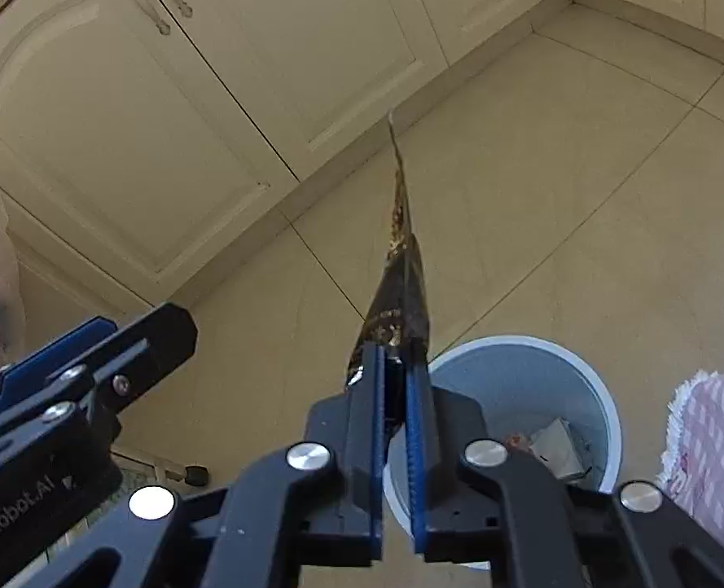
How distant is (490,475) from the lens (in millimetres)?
77

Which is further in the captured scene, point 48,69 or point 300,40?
point 300,40

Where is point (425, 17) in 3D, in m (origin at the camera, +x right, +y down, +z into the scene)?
(0.129, -0.572, 0.929)

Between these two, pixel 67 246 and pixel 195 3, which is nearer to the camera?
pixel 195 3

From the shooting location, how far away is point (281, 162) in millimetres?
993

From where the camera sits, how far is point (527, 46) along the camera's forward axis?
1.083m

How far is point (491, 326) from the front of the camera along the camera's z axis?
0.814 m

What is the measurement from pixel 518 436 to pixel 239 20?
79.2cm

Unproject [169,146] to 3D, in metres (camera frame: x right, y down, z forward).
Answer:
(-0.355, -0.261, 0.844)

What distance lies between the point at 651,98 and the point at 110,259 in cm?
116.8

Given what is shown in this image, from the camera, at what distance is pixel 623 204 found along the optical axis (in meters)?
0.800

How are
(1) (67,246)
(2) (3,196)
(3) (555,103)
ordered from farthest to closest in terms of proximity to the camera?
1. (3) (555,103)
2. (1) (67,246)
3. (2) (3,196)

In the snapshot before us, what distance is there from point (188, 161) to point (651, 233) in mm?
844

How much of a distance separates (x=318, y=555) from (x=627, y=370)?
730 millimetres

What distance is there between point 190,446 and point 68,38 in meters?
0.790

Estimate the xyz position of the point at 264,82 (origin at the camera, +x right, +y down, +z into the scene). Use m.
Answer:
(-0.184, -0.384, 0.856)

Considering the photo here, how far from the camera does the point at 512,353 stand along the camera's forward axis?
523 millimetres

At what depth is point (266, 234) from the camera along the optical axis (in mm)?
1096

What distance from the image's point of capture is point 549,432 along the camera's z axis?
0.636m

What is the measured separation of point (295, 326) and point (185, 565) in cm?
92.2

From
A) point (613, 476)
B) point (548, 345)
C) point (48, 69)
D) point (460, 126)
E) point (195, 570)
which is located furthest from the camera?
point (460, 126)

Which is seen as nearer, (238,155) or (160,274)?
(238,155)

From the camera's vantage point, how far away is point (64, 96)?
0.678 m
